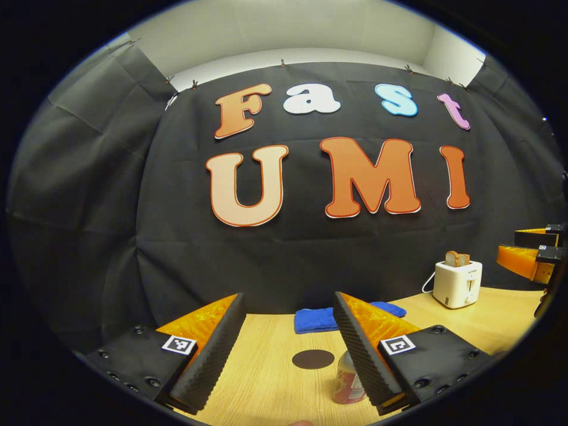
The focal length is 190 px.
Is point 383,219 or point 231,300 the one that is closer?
point 231,300

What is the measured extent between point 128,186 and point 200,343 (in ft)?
2.907

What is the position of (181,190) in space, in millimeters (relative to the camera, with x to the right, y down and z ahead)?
(-403, -104, 669)

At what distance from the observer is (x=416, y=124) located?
1.978 ft

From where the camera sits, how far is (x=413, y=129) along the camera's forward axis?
1.981 ft

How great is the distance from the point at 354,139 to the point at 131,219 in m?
0.993

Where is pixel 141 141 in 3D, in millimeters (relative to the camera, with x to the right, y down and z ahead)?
(-712, -414, 686)

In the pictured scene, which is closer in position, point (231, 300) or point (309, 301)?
point (231, 300)

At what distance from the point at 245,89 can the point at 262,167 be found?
519 millimetres

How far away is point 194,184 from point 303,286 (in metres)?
0.588

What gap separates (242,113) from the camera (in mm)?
699

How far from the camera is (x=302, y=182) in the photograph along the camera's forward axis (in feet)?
2.072

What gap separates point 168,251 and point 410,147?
107.0 centimetres

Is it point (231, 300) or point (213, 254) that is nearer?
point (231, 300)

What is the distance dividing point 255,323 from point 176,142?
89.8cm

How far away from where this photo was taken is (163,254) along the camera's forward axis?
2.075ft

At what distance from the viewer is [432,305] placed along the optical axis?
0.441 m

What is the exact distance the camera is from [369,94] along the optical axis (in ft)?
2.144

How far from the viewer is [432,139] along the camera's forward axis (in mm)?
570

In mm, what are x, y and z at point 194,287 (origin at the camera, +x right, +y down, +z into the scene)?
(-347, 326, 621)

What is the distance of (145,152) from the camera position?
28.41 inches
